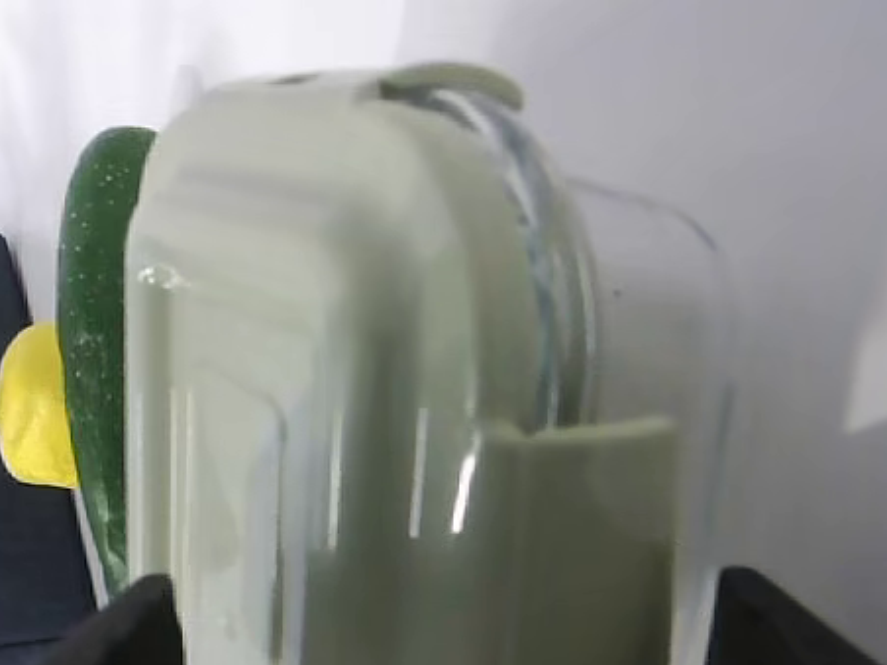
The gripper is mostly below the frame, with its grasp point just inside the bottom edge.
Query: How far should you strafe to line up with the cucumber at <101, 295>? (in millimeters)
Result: From here, 87 mm left.
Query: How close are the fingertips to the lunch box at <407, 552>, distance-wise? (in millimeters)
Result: Around 28 mm to the lunch box at <407, 552>.
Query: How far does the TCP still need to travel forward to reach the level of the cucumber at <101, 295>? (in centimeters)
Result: About 15.2 cm.
